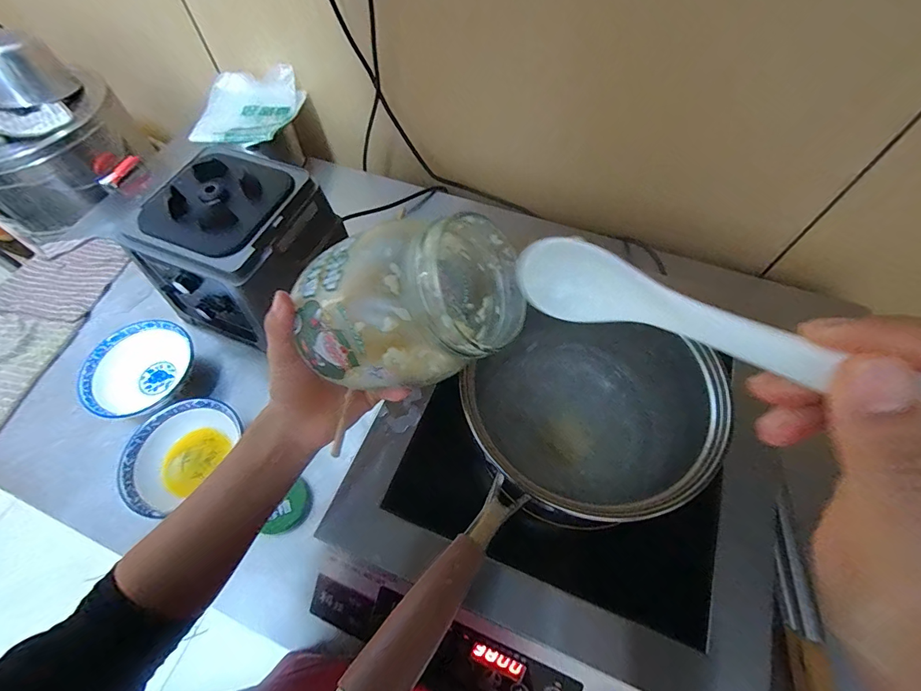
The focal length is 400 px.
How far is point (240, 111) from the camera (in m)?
0.802
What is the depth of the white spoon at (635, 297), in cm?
15.0
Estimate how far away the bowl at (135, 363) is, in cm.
63.3
